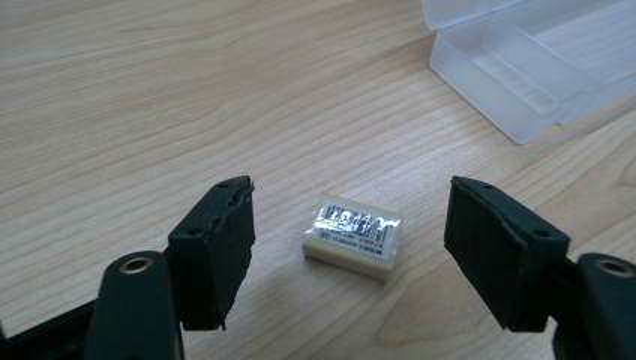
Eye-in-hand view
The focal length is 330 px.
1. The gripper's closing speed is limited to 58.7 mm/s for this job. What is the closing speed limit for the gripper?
58.7 mm/s
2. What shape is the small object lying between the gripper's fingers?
A rectangular block
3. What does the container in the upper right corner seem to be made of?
It seems to be made of translucent plastic.
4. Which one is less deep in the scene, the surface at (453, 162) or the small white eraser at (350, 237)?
the small white eraser at (350, 237)
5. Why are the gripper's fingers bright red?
The gripper's fingers aren't red; they are black.
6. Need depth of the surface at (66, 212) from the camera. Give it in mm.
around 135 mm
